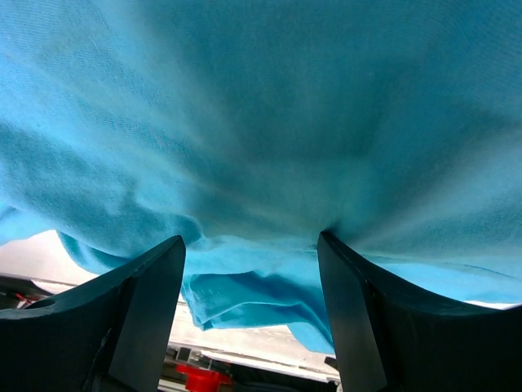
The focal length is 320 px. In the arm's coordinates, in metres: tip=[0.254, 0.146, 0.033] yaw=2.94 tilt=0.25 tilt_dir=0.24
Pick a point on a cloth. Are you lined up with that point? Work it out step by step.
Cloth: at (243, 128)
Spot straight below the gripper: (251, 240)
Gap right in the picture ~ -0.001 m
Gap up in the picture ~ 0.065 m
Picture right, in the arm's axes = (cos(yaw), sin(yaw)) = (cos(2.94), sin(2.94)) = (-0.980, 0.200)
Picture up, in the arm's axes = (-sin(yaw), cos(yaw)) = (-0.200, -0.980)
Move = gap right * picture right + gap up * picture up = -0.001 * (-0.980, 0.200) + 0.065 * (-0.200, -0.980) = (-0.012, -0.064) m
Target = tip + move = (0.254, 0.146) + (-0.012, -0.064) = (0.242, 0.082) m
Length of the move = sqrt((-0.012)**2 + (-0.064)**2) = 0.065 m
Lined up (within 0.02 m)? 0.065 >= 0.02, so no
